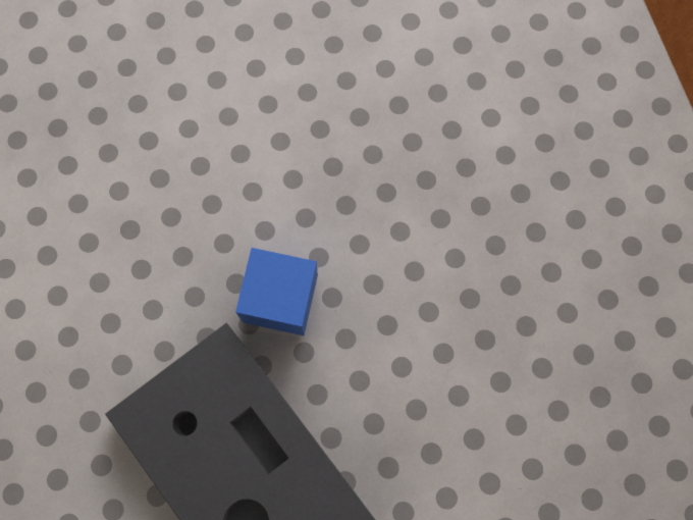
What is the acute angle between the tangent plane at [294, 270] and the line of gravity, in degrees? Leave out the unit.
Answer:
90
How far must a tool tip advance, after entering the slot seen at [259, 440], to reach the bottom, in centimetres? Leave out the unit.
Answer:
1
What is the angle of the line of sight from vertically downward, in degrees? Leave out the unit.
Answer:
13
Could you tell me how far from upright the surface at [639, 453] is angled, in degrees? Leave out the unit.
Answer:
90
